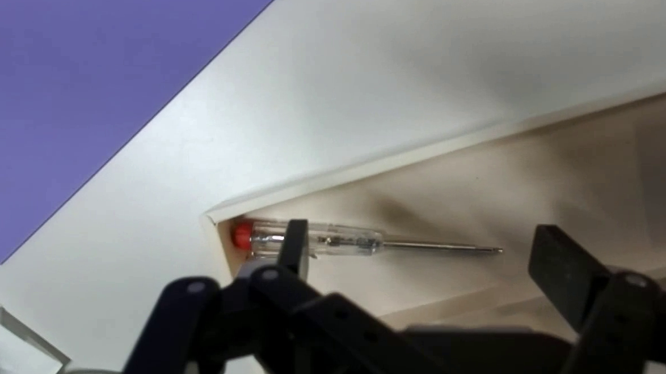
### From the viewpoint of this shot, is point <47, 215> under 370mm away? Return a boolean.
True

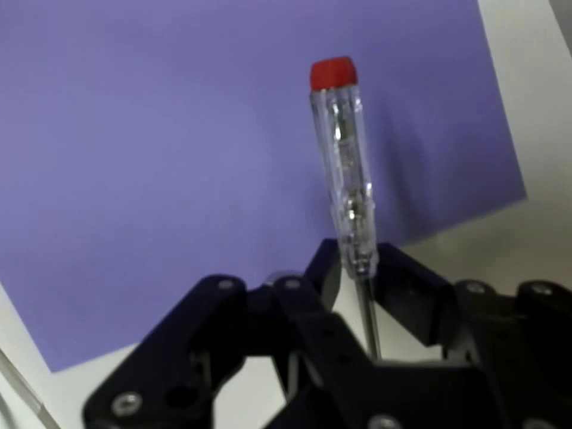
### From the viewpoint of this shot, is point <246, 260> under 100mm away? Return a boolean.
False

